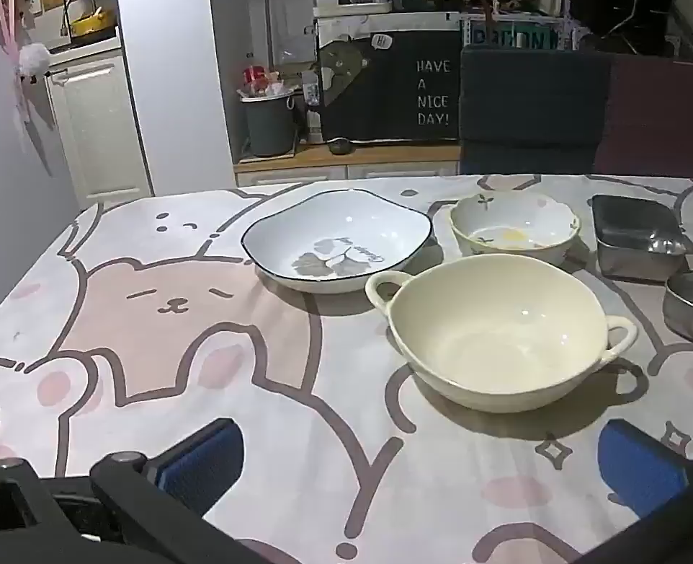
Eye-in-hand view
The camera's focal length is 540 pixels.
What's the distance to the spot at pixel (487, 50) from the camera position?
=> 1.23 m
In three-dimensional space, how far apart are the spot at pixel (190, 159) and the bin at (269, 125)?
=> 0.41 m
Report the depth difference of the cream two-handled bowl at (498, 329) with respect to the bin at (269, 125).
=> -1.83 m
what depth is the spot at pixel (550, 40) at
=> 1.97 m
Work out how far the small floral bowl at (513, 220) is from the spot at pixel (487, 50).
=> 0.79 m
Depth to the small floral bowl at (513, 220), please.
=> 0.64 m
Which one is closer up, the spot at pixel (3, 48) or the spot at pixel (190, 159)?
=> the spot at pixel (3, 48)
